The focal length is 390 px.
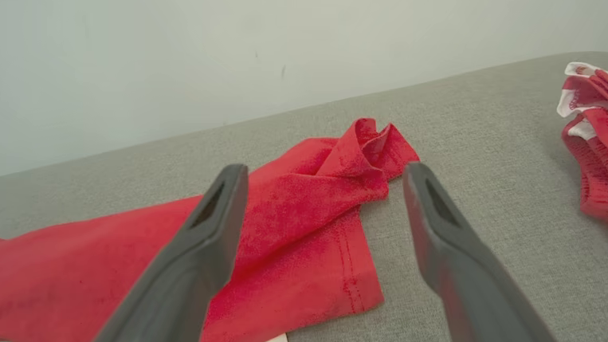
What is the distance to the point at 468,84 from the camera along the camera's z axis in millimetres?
409

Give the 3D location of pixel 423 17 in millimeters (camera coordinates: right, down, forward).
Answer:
(172, -220, 535)

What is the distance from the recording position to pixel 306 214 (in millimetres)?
242

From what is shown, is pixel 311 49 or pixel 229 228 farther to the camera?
pixel 311 49

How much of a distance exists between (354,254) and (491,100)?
23.0 centimetres

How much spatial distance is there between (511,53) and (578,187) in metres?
0.394

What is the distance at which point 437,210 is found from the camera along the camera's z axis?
3.42 inches

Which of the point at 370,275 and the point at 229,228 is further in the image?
the point at 370,275

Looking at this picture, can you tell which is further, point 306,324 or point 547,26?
point 547,26

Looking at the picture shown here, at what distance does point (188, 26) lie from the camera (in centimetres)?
55.4

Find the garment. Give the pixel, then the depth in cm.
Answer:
(299, 222), 24.1 cm

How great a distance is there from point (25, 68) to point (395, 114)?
563mm

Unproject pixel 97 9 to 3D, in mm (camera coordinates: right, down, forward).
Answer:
(-288, -226, 545)

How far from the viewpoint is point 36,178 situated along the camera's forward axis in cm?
46.3

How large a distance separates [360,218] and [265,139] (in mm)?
167

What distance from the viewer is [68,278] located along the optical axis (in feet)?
0.751

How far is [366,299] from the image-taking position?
20.8 cm

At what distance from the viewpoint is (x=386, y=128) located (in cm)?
27.6
